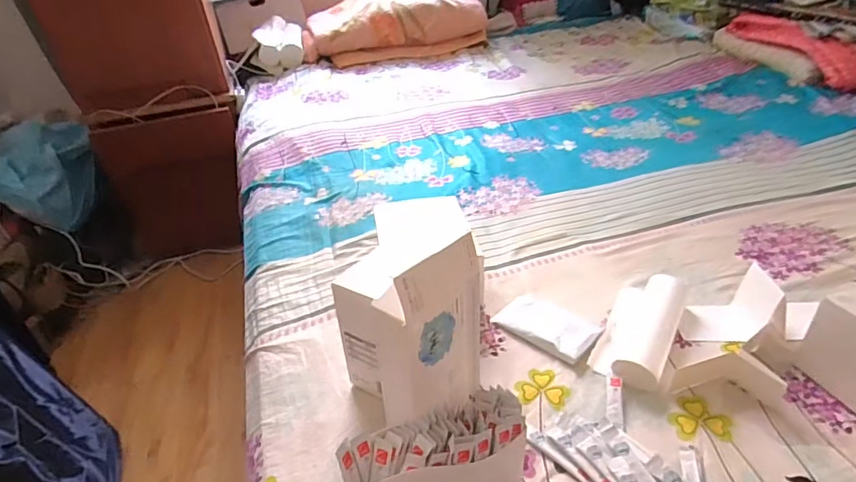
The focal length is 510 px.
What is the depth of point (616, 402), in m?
0.570
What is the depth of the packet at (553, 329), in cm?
69.1
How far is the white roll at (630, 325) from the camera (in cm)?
66.0
